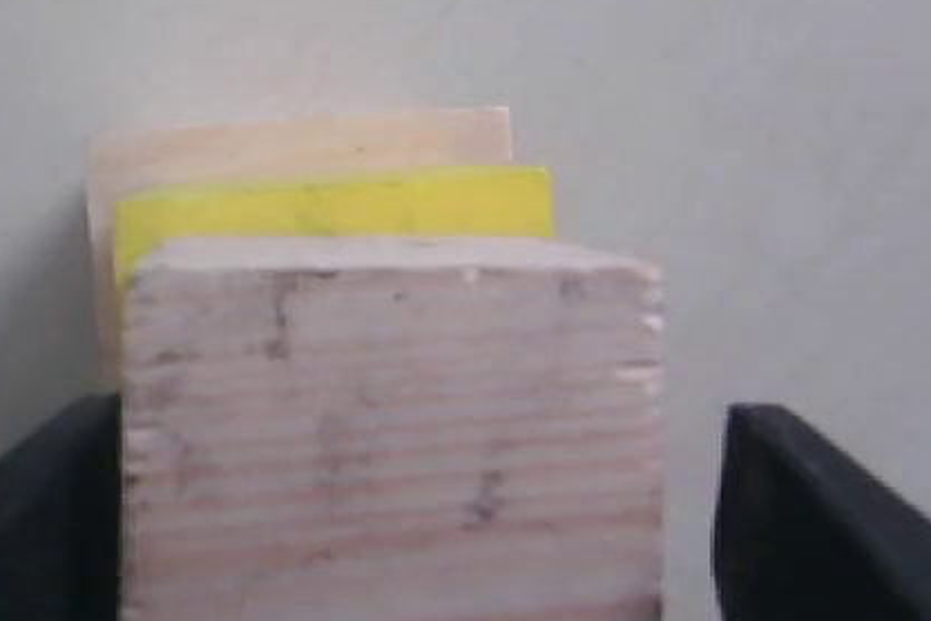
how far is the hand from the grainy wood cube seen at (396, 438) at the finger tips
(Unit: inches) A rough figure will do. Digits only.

1

